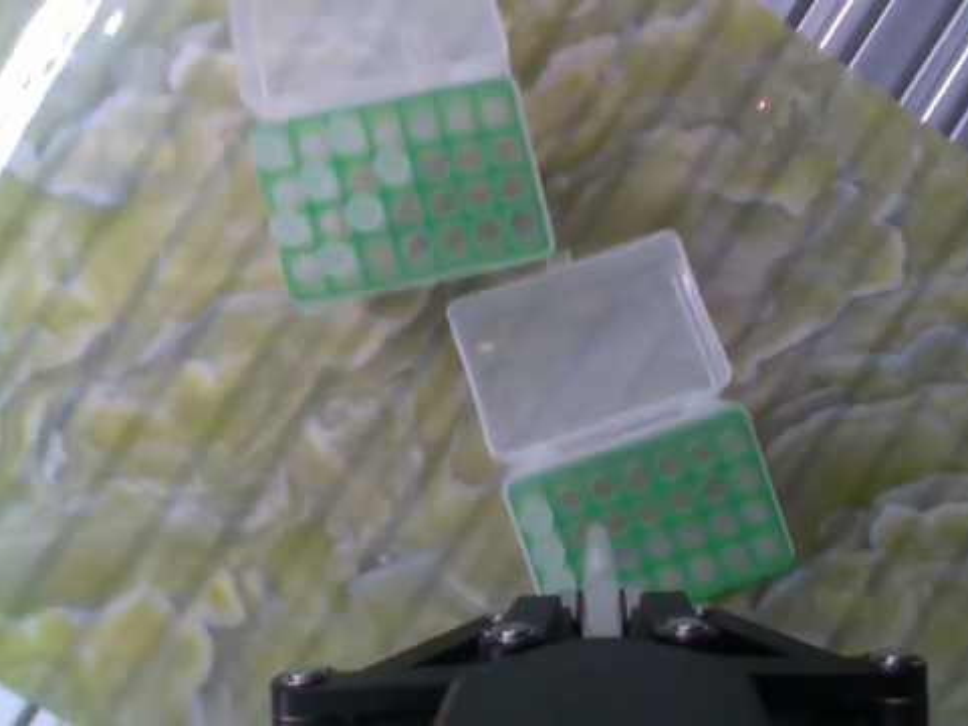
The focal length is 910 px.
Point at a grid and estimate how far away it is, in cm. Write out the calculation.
Pixel: (402, 190)
Edges: (269, 220), (535, 165)
Size in pixels = √((535 − 269)² + (220 − 165)²) = 272 px
Physical size ≈ 12.1 cm
Distance = focal length × physical size ÷ size in pixels = 910 × 12.1 ÷ 272 = 40.5 cm
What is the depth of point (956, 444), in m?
0.586
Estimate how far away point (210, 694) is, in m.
0.557
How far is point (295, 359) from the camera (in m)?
0.550
